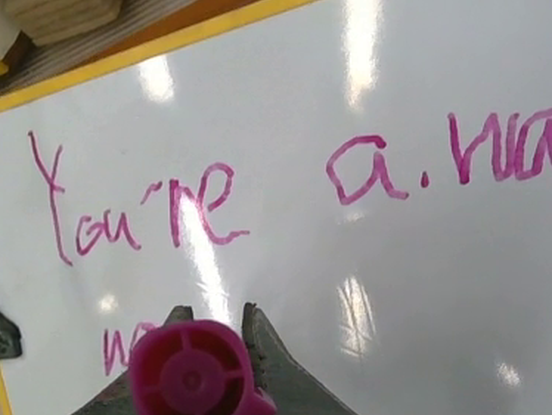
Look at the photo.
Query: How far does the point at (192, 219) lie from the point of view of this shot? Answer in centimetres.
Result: It's about 21 centimetres away.
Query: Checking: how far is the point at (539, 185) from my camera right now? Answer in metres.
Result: Somewhere near 0.16 metres.
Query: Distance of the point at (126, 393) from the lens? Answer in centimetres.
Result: I'd estimate 9 centimetres.
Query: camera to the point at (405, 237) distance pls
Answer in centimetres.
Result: Somewhere near 18 centimetres.
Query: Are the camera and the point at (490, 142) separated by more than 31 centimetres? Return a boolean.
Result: False
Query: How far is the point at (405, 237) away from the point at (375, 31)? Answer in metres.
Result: 0.06 metres
